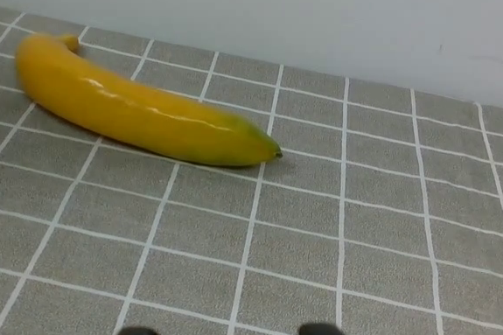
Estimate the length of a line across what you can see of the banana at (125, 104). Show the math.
Physical span ≈ 16.7 cm
Edge pixels: (16, 52), (250, 164)
Span in the image = √((250 - 16)² + (164 - 52)²) = 259 px
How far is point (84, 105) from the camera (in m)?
0.471
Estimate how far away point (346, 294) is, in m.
0.392
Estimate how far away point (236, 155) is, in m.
0.461
